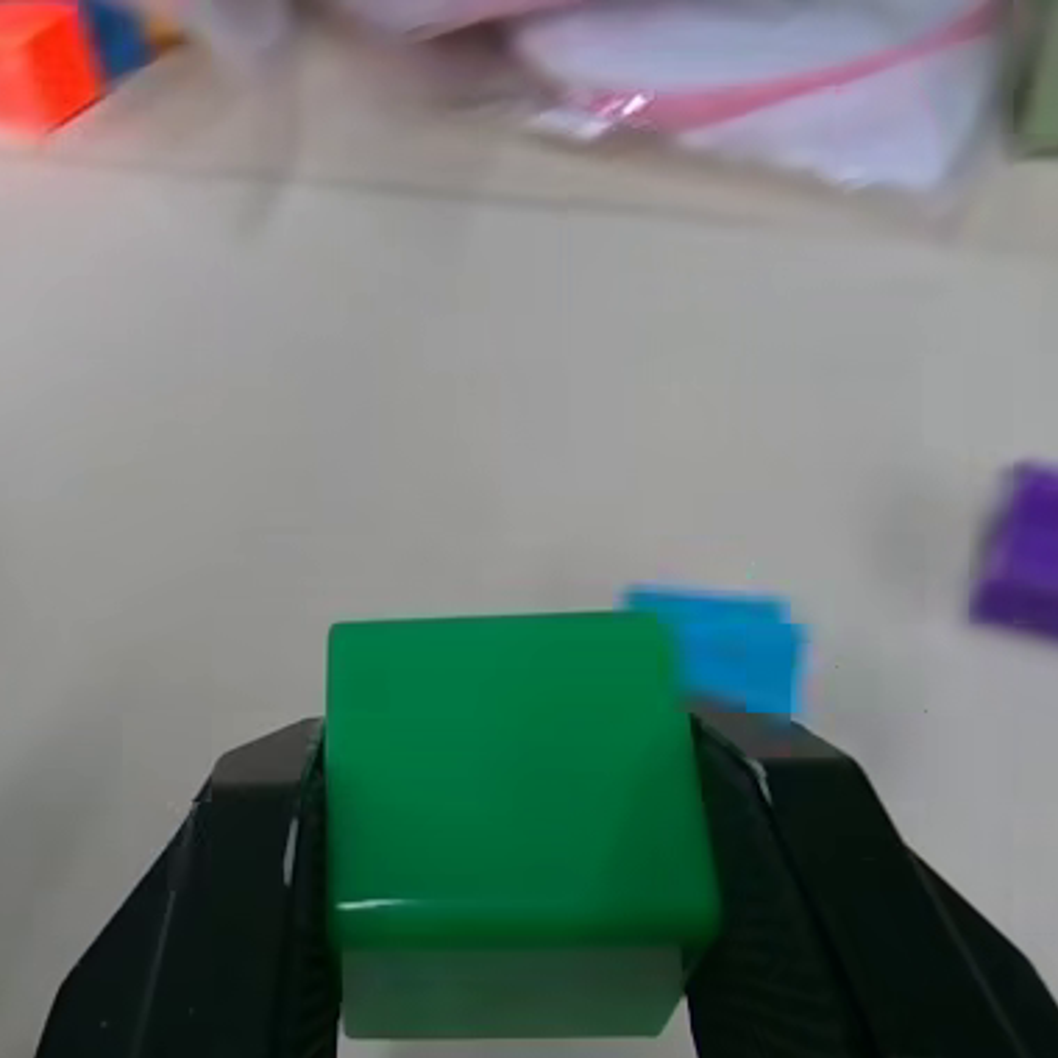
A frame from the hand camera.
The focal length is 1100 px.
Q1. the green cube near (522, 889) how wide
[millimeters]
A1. Around 27 millimeters, I'd say.

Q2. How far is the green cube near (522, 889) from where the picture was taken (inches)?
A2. Estimated at 3.0 inches.

